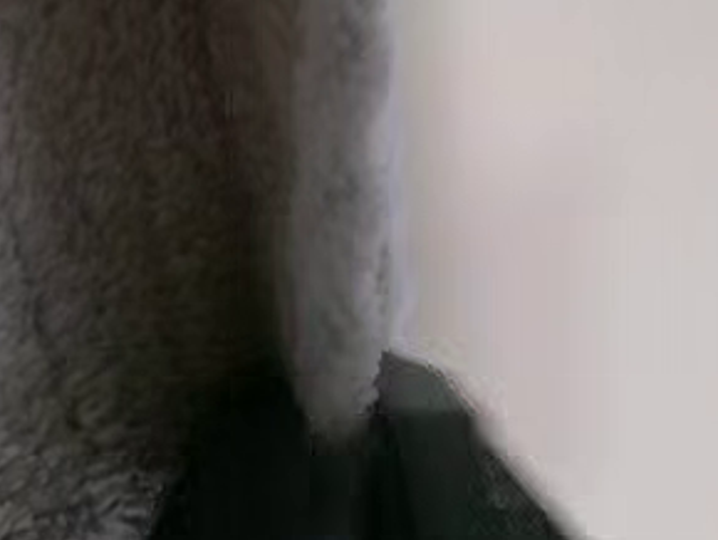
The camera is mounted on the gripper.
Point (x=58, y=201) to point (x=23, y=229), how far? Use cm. 0.4
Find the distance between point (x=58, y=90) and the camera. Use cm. 7.6
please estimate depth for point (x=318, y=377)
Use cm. 7.8
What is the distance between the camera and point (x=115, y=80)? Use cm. 7.9
